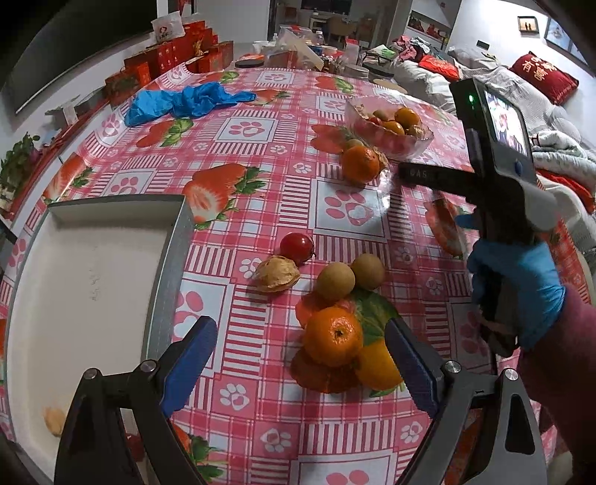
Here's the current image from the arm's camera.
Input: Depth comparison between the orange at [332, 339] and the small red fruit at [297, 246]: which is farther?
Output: It would be the small red fruit.
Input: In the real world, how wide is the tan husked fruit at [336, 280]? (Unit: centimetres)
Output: Best guess: 2.4 centimetres.
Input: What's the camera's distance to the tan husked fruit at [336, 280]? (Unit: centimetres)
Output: The depth is 15.1 centimetres.
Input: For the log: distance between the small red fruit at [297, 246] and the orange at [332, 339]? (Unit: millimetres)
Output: Approximately 70 millimetres.
